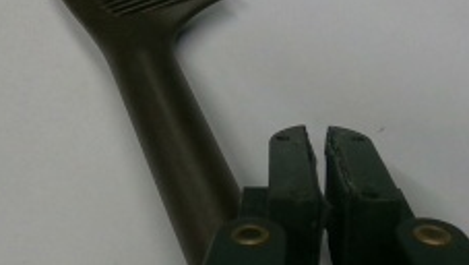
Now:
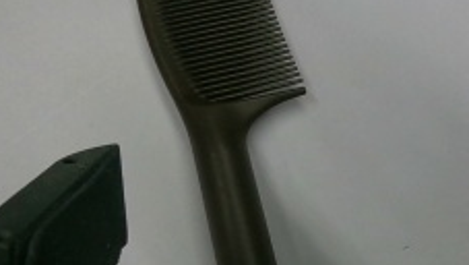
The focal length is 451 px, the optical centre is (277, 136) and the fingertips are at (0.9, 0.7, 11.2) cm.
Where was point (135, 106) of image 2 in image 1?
[43, 49]
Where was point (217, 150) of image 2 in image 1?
[137, 53]
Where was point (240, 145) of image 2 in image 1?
[164, 51]
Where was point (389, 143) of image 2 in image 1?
[336, 29]
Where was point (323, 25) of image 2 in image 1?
out of view
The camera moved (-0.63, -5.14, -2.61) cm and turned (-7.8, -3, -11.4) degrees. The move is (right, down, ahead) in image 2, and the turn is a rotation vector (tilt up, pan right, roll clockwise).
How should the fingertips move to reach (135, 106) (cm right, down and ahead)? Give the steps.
Same point in image 1: (43, 49)
Lens distortion: small
With the camera's turn undone = (43, 49) rotated by (7.8, 3, 11.4) degrees = (91, -57)
Parallax in y = -57 - 106 = -163 px
Pixels from centre = -57 - 136 = -193 px
Depth = (focal length * move down - pixels from centre * move ahead) / parallax = (451 * (-5.14) - (-193) * (-2.61)) / (-163) = (-2318.14 - 503.73) / (-163) = -2821.87 / (-163) = 17.3 cm
Right of the camera = (x - centre x) * depth / focal length = (135 - 277) * 17.3 / 451 = -5.4 cm
Down from the camera = (y - centre y) * depth / focal length = (106 - 136) * 17.3 / 451 = -1.2 cm
Offset = (right, down, depth) - fingertips = (-5.4, -1.2, 17.3) - (0.9, 0.7, 11.2) = (-6.3, -1.9, 6.1) cm
Would closing now pinch that exact spot? no
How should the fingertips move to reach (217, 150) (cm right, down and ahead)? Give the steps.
Same point in image 1: (137, 53)
Lens distortion: small
With the camera's turn undone = (137, 53) rotated by (7.8, 3, 11.4) degrees = (183, -35)
Parallax in y = -35 - 150 = -185 px
Pixels from centre = -35 - 136 = -171 px
Depth = (focal length * move down - pixels from centre * move ahead) / parallax = (451 * (-5.14) - (-171) * (-2.61)) / (-185) = (-2318.14 - 446.31) / (-185) = -2764.45 / (-185) = 14.9 cm
Right of the camera = (x - centre x) * depth / focal length = (217 - 277) * 14.9 / 451 = -2.0 cm
Down from the camera = (y - centre y) * depth / focal length = (150 - 136) * 14.9 / 451 = 0.5 cm
Offset = (right, down, depth) - fingertips = (-2.0, 0.5, 14.9) - (0.9, 0.7, 11.2) = (-2.9, -0.2, 3.7) cm
Would closing now pinch that exact spot? no
